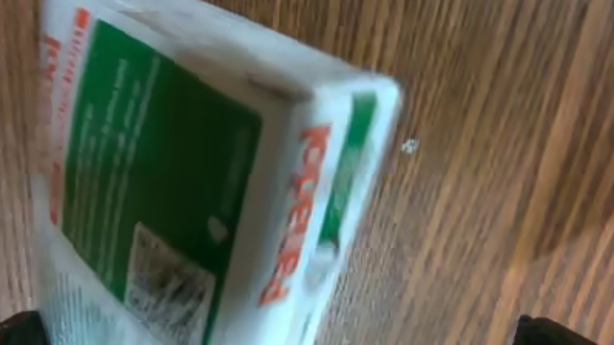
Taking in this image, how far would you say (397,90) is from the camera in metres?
0.094

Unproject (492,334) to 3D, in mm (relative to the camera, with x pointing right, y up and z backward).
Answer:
(43, -38, -119)

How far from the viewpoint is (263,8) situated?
8.9 cm

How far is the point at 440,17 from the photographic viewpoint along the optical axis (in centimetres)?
8.9

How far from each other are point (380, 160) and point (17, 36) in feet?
0.243

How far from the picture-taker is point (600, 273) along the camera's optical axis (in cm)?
11.1

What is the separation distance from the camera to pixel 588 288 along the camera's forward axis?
0.372 feet

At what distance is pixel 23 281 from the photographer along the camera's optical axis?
0.116 meters

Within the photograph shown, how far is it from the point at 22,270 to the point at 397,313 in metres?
0.087

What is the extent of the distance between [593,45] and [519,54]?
13 millimetres

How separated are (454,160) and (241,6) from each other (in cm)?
5.1

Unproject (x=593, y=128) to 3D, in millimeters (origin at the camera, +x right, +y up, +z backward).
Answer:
(55, 9, -97)

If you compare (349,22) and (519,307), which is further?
(519,307)

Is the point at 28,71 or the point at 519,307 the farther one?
the point at 519,307

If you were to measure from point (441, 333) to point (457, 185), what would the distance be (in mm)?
39

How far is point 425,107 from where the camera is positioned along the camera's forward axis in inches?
3.79

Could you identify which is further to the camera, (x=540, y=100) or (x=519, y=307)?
(x=519, y=307)

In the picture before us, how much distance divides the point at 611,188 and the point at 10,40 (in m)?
0.122

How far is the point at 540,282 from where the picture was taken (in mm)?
113

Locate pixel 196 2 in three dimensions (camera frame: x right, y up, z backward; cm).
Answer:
(-1.9, 3.0, -8.5)

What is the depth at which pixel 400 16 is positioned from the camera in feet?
0.292
